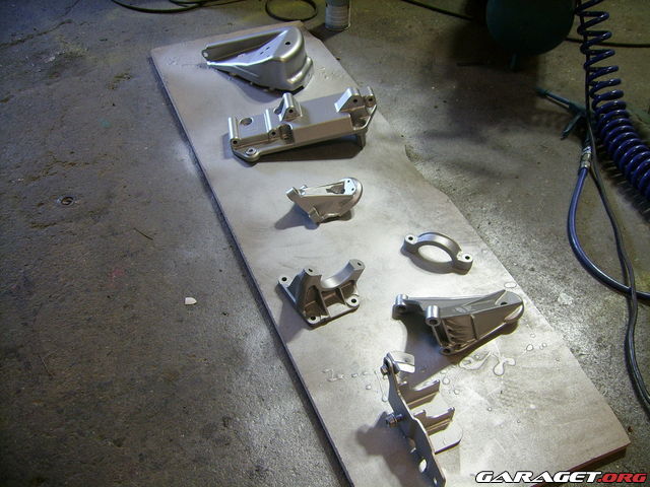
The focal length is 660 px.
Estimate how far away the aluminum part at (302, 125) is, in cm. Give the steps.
Edges: (228, 135), (375, 110)
Real size ~ 31.3 cm
Size in pixels = sqrt((375 - 228)**2 + (135 - 110)**2) = 149 px
Depth = focal length * real size / size in pixels = 660 * 31.3 / 149 = 138.6 cm
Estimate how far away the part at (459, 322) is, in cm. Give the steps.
Edges: (393, 314), (524, 307)
Real size ~ 21.0 cm
Size in pixels = sqrt((524 - 393)**2 + (314 - 307)**2) = 131 px
Depth = focal length * real size / size in pixels = 660 * 21.0 / 131 = 105.8 cm
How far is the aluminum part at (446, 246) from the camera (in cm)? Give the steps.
Edges: (405, 237), (473, 261)
Real size ~ 12.9 cm
Size in pixels = sqrt((473 - 405)**2 + (261 - 237)**2) = 72 px
Depth = focal length * real size / size in pixels = 660 * 12.9 / 72 = 118.2 cm
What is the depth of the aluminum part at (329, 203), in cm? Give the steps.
Edges: (287, 197), (361, 184)
Real size ~ 14.3 cm
Size in pixels = sqrt((361 - 287)**2 + (197 - 184)**2) = 75 px
Depth = focal length * real size / size in pixels = 660 * 14.3 / 75 = 125.8 cm
